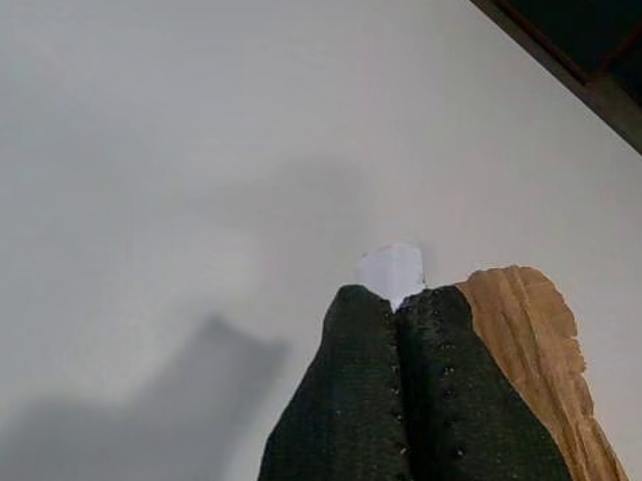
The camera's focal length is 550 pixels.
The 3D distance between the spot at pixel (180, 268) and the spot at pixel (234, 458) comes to 8.1 cm.
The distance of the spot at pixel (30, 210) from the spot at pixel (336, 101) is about 20.1 cm.
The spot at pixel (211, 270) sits 23.7 cm from the camera.
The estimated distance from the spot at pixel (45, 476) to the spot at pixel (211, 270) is 9.9 cm.
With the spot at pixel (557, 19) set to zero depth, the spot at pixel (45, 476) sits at -74.4 cm.
